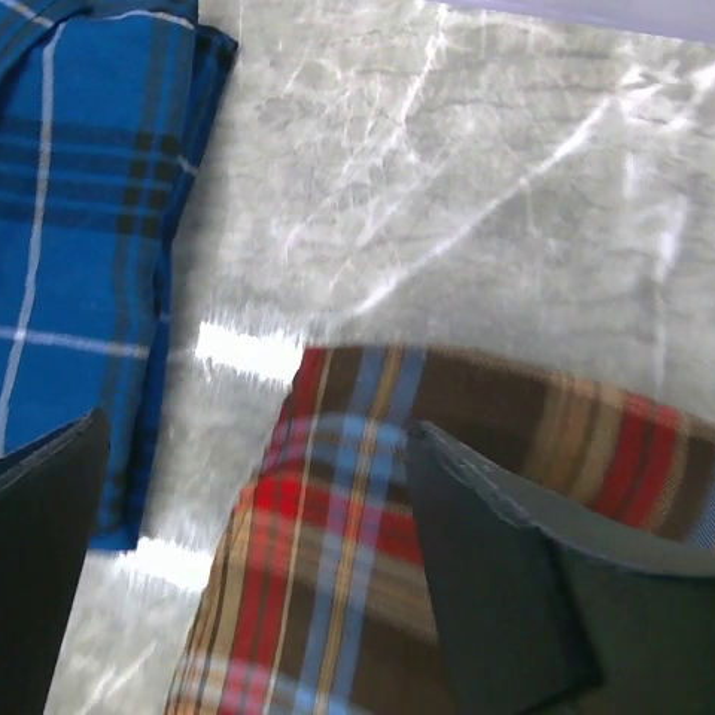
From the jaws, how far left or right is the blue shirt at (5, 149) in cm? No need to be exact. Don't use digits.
Left ten centimetres
